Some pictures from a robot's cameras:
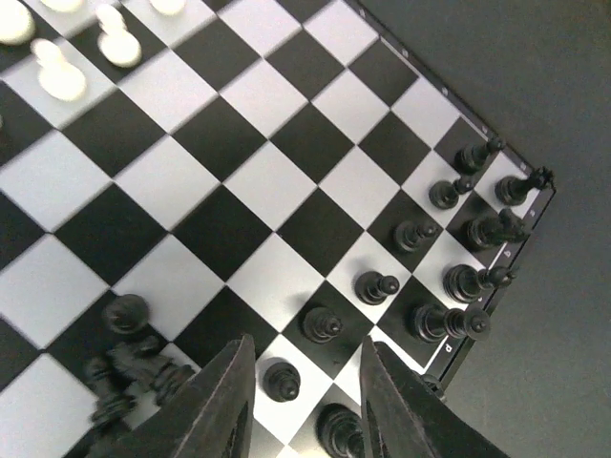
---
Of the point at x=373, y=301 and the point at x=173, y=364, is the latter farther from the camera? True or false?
False
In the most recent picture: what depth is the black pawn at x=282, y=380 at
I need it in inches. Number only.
5.8
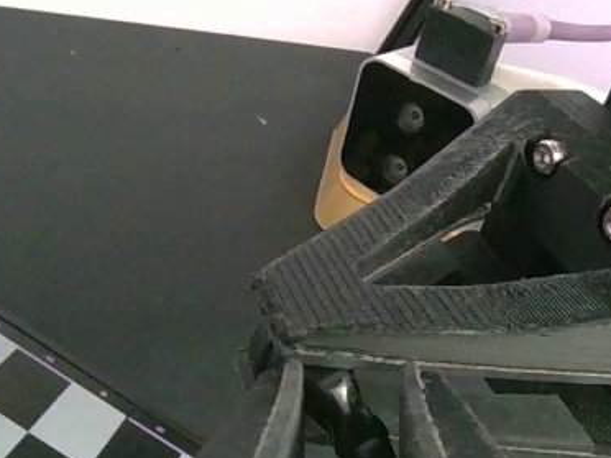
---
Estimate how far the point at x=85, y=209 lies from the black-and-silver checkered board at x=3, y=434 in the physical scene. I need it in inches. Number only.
6.8
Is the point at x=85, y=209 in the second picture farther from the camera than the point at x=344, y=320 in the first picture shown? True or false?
True
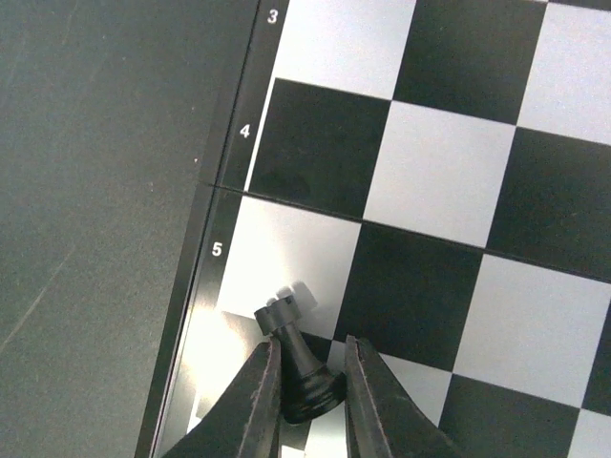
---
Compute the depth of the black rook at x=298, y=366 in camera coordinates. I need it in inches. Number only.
2.9
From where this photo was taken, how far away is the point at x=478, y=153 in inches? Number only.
3.7
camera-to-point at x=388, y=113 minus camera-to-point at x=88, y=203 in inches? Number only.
-1.0
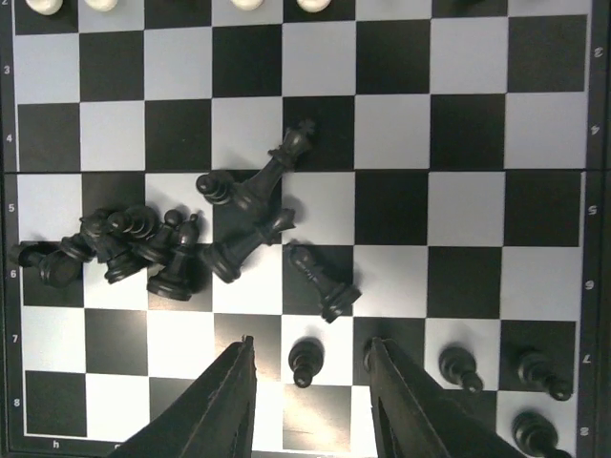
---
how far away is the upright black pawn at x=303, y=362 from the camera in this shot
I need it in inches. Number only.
6.1
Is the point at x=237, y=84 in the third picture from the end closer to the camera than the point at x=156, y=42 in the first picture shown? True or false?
False
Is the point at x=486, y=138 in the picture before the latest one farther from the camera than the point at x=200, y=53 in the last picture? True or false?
False
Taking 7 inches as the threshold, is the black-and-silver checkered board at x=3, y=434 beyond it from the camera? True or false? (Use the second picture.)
True
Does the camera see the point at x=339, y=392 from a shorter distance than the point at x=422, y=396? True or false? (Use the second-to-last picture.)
True
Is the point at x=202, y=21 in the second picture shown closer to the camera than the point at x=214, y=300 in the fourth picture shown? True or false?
False
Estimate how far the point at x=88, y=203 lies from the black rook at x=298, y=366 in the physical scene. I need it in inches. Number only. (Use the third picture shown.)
3.6
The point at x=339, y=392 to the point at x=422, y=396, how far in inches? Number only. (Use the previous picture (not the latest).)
1.7
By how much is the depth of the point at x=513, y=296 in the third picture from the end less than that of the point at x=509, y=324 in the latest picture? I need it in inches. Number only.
2.3
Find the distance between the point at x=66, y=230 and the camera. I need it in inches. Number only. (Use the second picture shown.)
16.3
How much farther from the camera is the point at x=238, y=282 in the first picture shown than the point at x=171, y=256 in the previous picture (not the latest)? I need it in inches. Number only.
1.6
